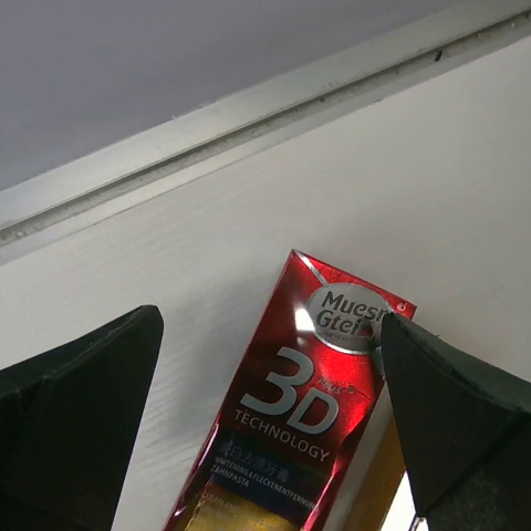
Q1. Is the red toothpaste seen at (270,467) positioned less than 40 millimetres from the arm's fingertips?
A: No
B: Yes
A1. A

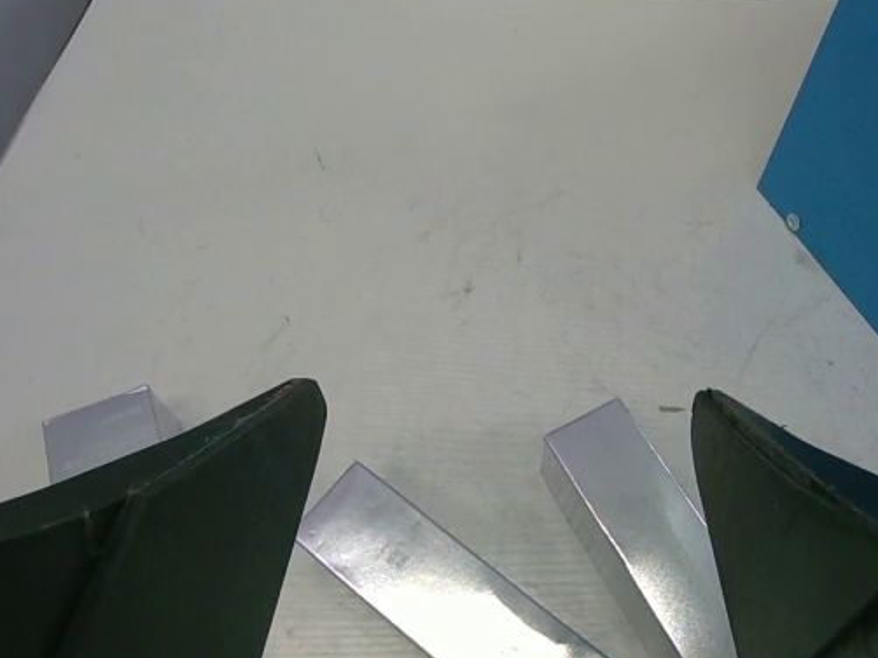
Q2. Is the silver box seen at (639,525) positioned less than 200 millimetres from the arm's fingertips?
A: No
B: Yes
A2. B

